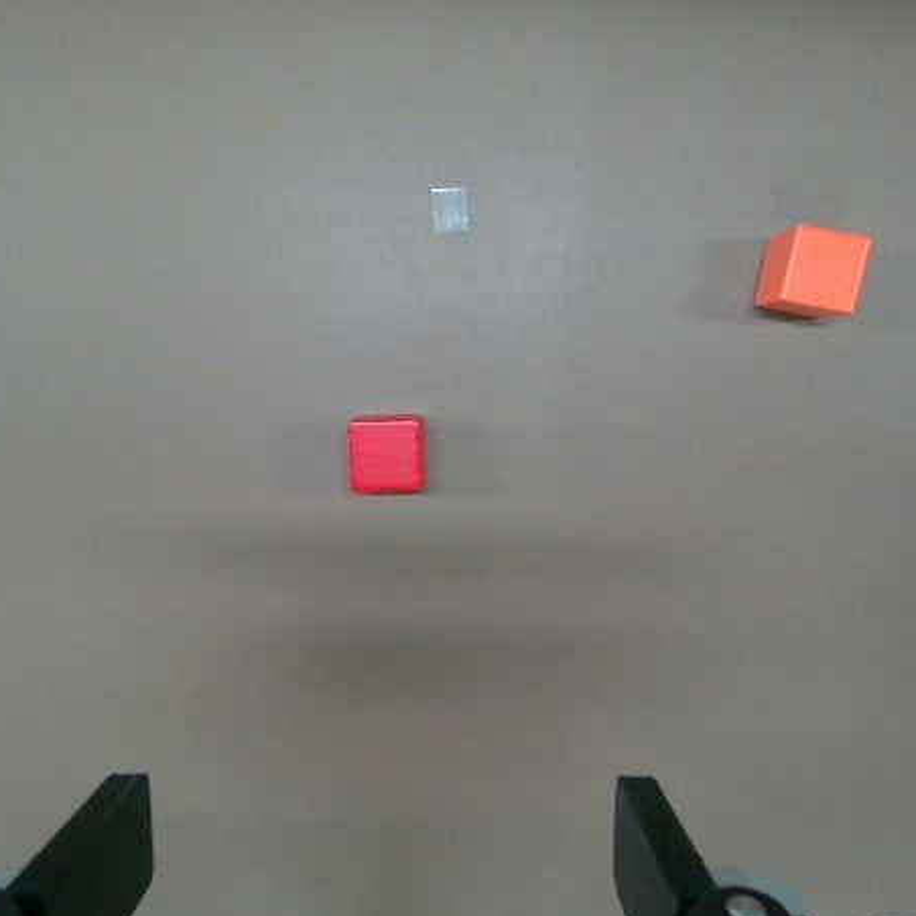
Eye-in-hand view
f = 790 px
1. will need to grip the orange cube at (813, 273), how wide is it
Approx. 0.065 m
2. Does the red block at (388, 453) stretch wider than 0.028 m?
Yep
